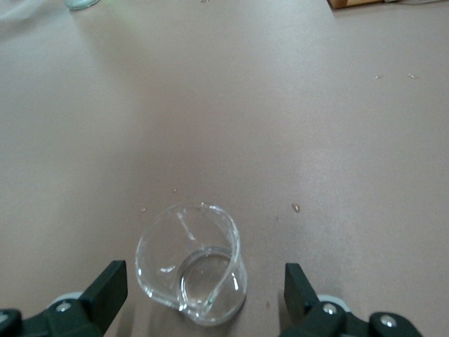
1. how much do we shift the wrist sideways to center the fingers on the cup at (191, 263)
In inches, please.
0.5 inches left.
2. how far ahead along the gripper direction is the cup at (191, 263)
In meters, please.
~0.013 meters.
